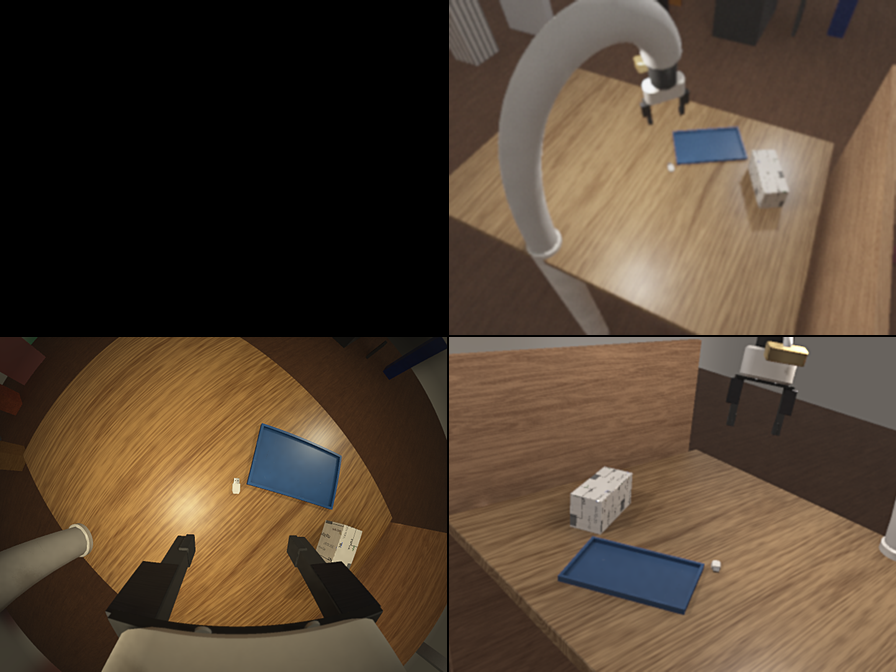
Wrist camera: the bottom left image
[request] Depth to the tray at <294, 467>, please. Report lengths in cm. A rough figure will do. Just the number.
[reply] 40
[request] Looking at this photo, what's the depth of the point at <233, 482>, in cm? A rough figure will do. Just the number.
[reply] 39
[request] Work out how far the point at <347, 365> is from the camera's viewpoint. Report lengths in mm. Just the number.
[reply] 1318
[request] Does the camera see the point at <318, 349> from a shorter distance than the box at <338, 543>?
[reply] no
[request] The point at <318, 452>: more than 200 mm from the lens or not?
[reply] yes
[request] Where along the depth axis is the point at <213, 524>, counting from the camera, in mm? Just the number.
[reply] 402
